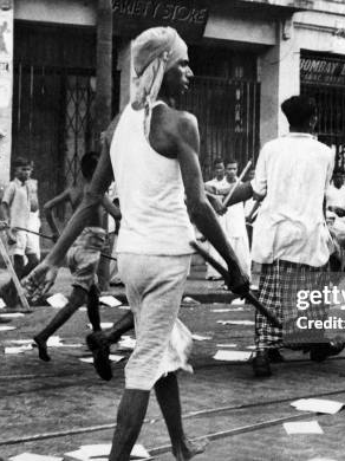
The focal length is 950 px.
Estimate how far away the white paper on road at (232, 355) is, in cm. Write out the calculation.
Edge pixels: (213, 355), (251, 357)
True size ≈ 28.2 cm
Apparent size = sqrt((251 - 213)^2 + (357 - 355)^2) = 38 px
Depth = focal length * true size / apparent size = 950 * 28.2 / 38 = 705.0 cm
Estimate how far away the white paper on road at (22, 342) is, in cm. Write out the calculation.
Edge pixels: (10, 341), (33, 341)
True size ≈ 18.7 cm
Apparent size = 33 - 10 = 23 px
Depth = focal length * true size / apparent size = 950 * 18.7 / 23 = 772.4 cm
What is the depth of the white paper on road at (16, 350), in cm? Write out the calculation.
Edge pixels: (3, 351), (32, 348)
True size ≈ 22.8 cm
Apparent size = sqrt((32 - 3)^2 + (351 - 348)^2) = 29 px
Depth = focal length * true size / apparent size = 950 * 22.8 / 29 = 746.9 cm
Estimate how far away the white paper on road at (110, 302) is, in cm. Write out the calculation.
Edge pixels: (100, 296), (121, 305)
True size ≈ 25.1 cm
Apparent size = sqrt((121 - 100)^2 + (305 - 296)^2) = 23 px
Depth = focal length * true size / apparent size = 950 * 25.1 / 23 = 1036.7 cm
